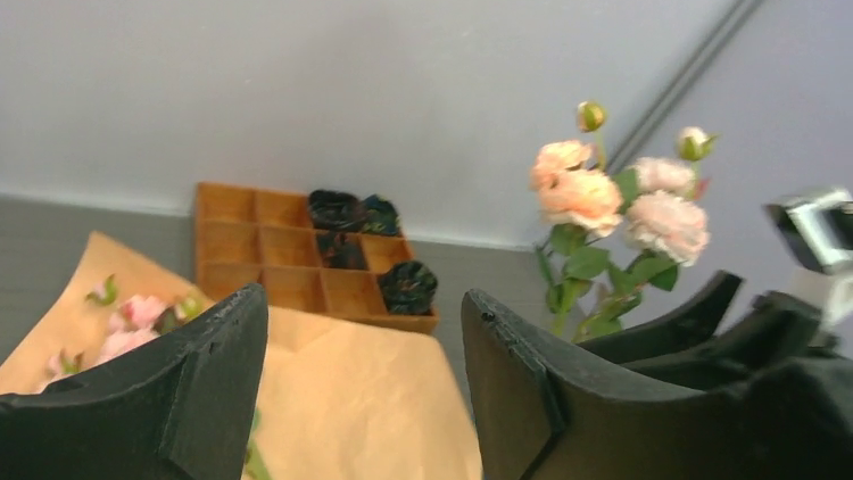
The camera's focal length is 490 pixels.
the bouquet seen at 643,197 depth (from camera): 0.461 metres
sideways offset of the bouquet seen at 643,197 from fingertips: 0.260 metres to the right
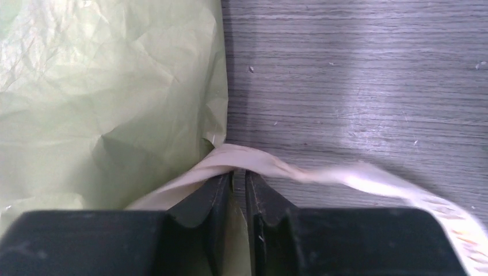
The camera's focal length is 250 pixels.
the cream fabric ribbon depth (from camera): 0.149 metres
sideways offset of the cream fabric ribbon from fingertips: 0.078 metres to the right
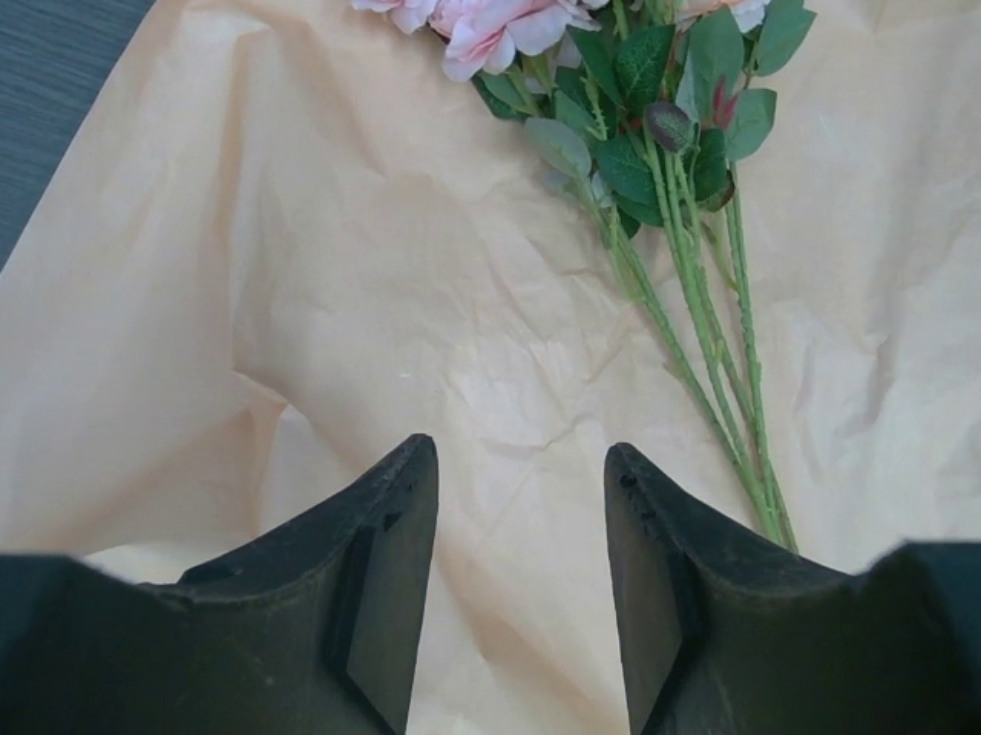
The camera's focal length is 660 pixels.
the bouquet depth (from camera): 0.292 metres
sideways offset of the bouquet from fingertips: 0.044 metres to the right
